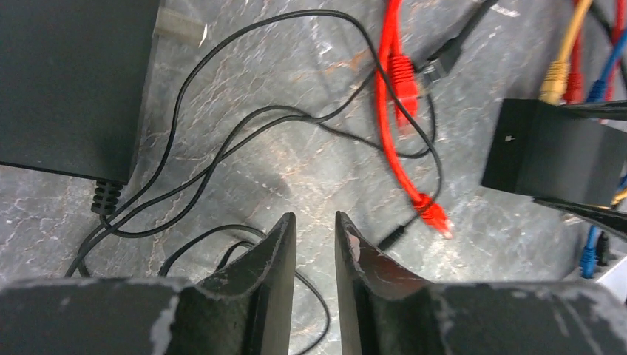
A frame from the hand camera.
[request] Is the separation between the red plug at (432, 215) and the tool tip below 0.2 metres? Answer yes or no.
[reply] yes
